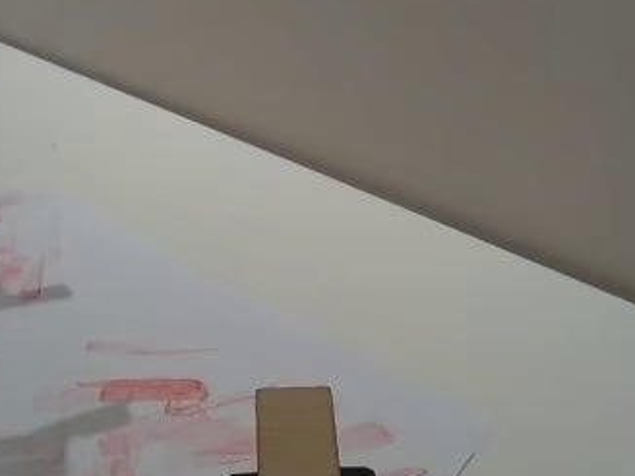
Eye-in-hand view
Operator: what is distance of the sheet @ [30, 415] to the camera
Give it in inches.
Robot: around 10.6in
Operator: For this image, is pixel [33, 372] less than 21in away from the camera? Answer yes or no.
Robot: yes
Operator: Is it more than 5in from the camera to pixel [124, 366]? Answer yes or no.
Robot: yes
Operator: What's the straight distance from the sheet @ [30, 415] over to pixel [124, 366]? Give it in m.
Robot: around 0.042m
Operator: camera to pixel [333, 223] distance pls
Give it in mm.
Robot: around 407mm
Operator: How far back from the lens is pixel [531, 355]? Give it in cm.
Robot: around 33.1cm
